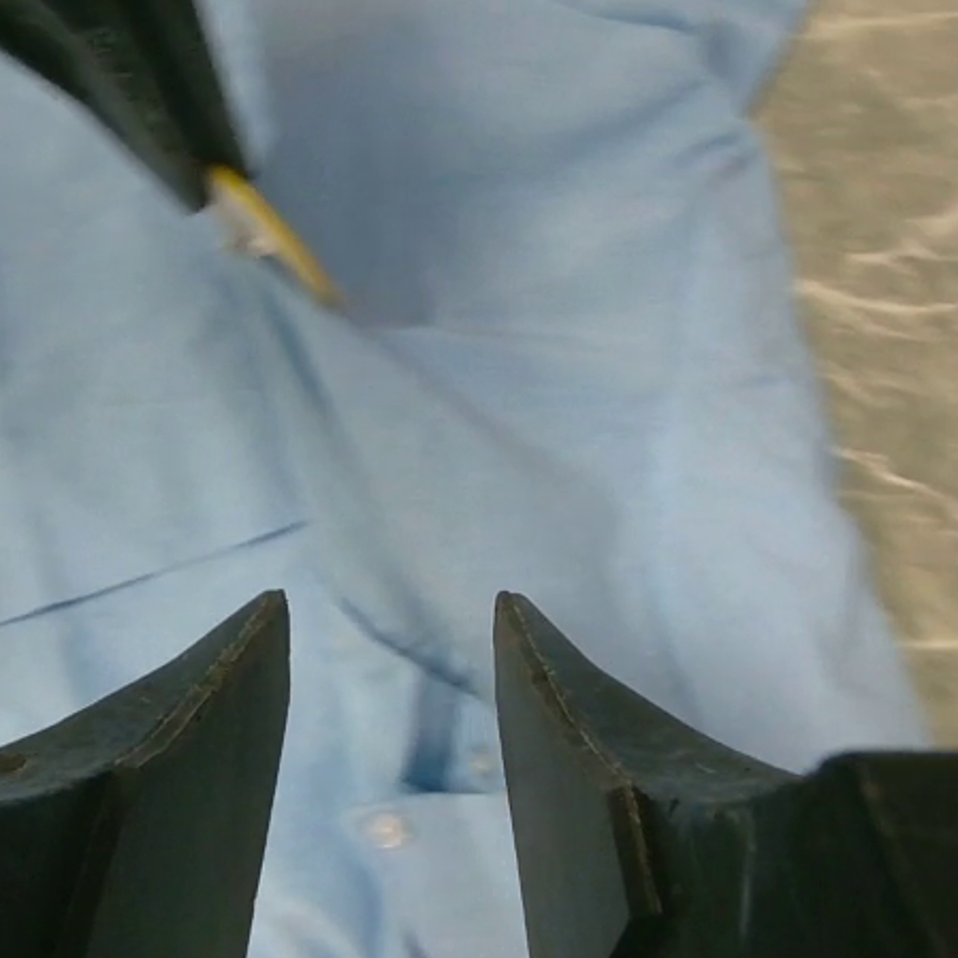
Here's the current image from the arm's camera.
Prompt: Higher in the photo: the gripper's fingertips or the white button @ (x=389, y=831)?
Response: In the photo, the gripper's fingertips appear higher than the white button @ (x=389, y=831).

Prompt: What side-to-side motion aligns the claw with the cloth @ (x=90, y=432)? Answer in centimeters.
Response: Maybe 10 cm to the left.

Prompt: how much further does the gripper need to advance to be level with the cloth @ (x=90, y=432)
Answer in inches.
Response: The cloth @ (x=90, y=432) is 5 in ahead.

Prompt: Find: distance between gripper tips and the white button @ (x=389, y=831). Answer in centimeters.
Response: 12 cm in a straight line.

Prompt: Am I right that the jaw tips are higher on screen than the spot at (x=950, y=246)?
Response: No.

